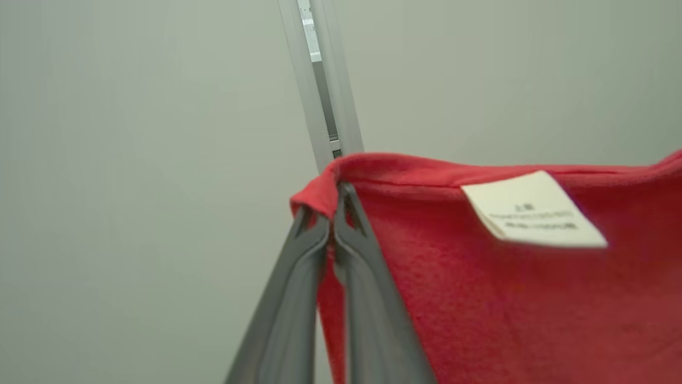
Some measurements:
the surface at (389, 4) to the vertical metal post near (320, 63) straight line	15.3 centimeters.
the surface at (504, 28) depth estimate	52.5 centimeters.
true distance the surface at (227, 252) to the surface at (617, 75)	74.5 centimeters.
farther of the surface at (37, 138) and the surface at (617, 75)	The surface at (617, 75).
